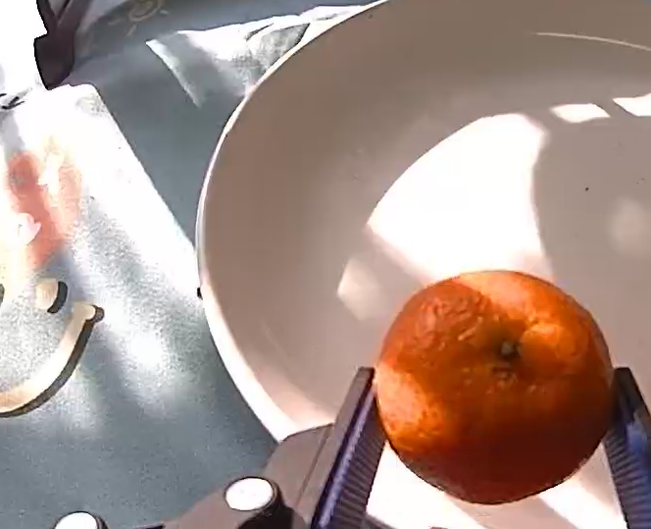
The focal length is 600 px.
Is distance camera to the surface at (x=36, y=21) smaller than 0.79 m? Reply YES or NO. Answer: YES
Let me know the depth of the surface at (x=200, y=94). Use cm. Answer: 26.8 cm
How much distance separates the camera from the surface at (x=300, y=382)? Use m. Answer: 0.161 m
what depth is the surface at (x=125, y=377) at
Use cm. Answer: 19.7 cm
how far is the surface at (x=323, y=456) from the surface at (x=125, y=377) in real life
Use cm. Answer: 12.3 cm
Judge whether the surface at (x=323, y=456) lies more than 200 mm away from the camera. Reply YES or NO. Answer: NO
